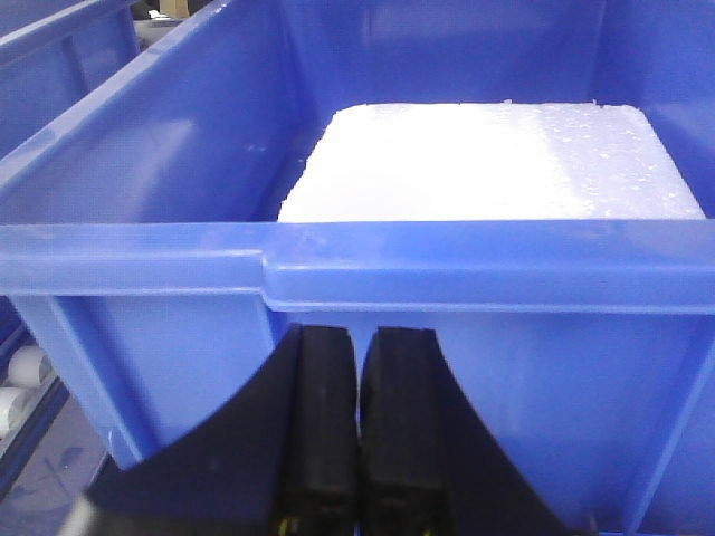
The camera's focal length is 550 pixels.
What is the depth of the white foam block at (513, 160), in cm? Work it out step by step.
Real size ≈ 24.5 cm
Opposite edges: (306, 163), (671, 159)
Apparent size = √((671 − 306)² + (163 − 159)²) = 365 px
Distance from the camera = focal length × real size ÷ apparent size = 550 × 24.5 ÷ 365 = 36.9 cm
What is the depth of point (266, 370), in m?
0.095
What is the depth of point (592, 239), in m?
0.141
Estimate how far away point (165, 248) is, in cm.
15.9
